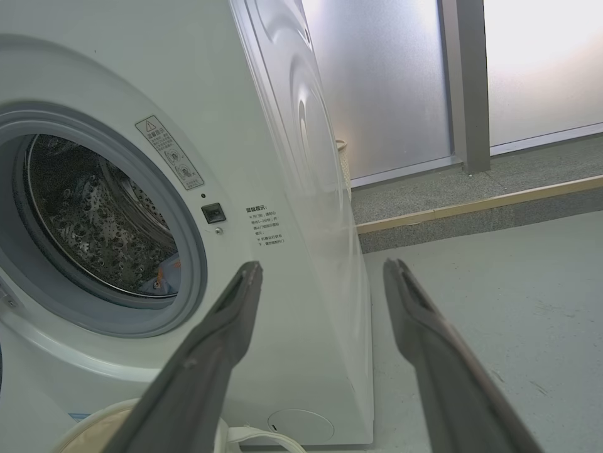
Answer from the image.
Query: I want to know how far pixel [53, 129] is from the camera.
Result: The distance from the camera to pixel [53, 129] is 33.6 cm.
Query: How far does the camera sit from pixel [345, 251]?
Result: Pixel [345, 251] lies at roughly 57.1 cm from the camera.
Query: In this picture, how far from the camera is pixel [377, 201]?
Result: Seen from the camera, pixel [377, 201] lies at a depth of 116.8 cm.
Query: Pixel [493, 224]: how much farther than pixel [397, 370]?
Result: Along the viewing axis, pixel [493, 224] lies beyond pixel [397, 370] by 32.7 cm.
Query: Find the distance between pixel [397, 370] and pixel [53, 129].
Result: distance from pixel [397, 370] to pixel [53, 129] is roughly 70.7 cm
